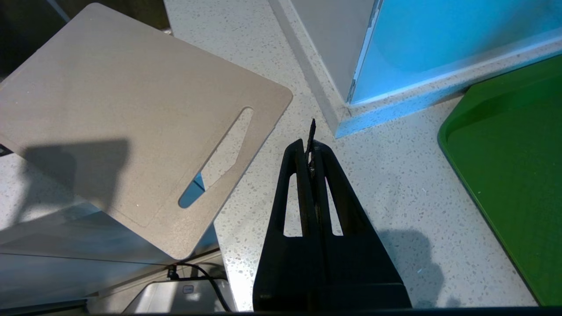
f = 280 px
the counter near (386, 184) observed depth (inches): 13
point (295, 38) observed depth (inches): 15
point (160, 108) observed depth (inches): 16
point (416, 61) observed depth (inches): 11
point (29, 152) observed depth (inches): 15
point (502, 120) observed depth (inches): 14
